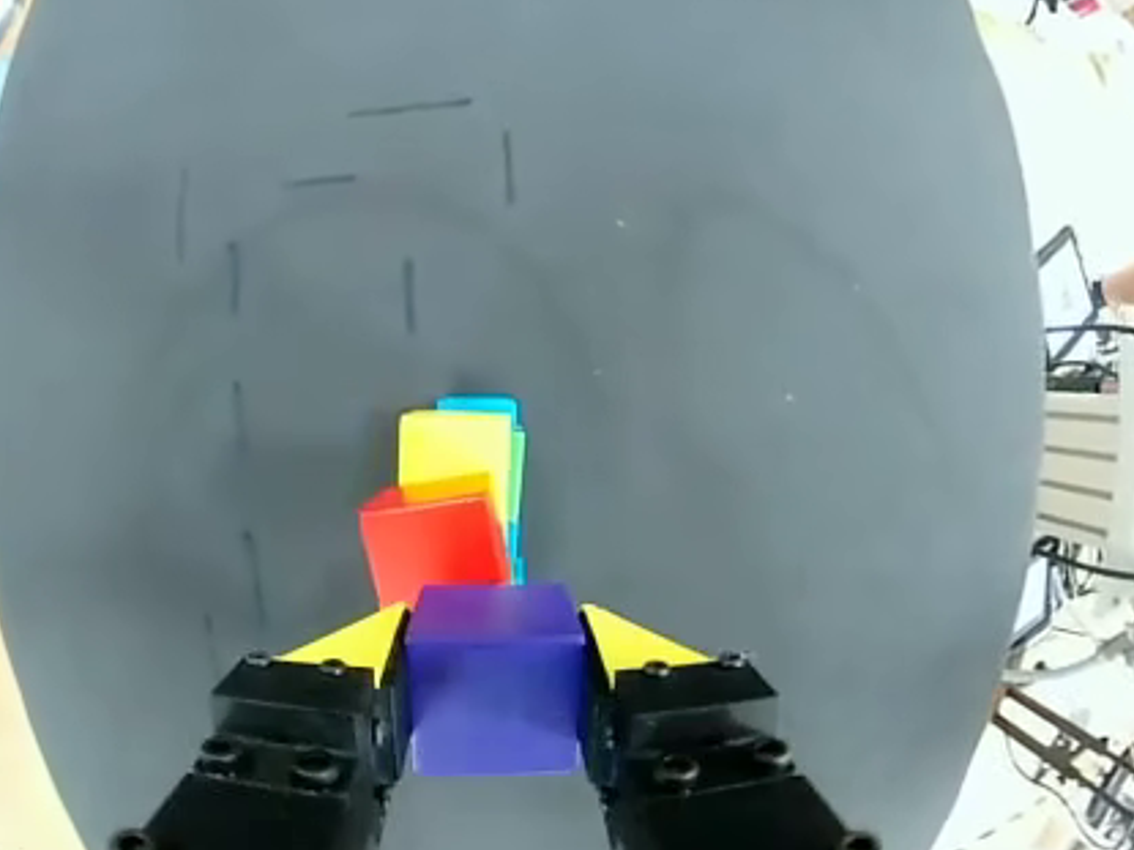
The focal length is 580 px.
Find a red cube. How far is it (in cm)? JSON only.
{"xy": [435, 542], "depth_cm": 13.2}
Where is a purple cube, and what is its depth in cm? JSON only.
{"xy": [495, 679], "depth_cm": 9.3}
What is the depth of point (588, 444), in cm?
24.6
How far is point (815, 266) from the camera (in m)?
0.241
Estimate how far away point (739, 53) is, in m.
0.239
